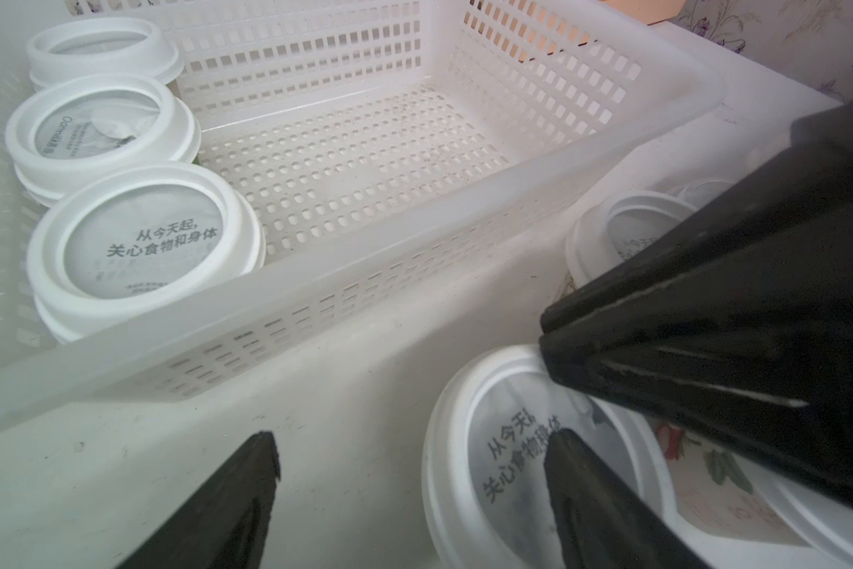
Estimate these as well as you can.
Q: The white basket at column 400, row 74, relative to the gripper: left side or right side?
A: Left.
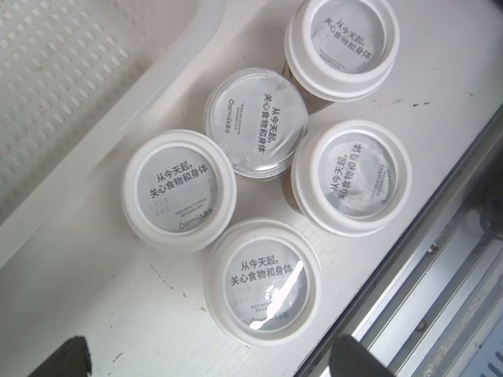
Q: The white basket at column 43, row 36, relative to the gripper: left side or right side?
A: Left.
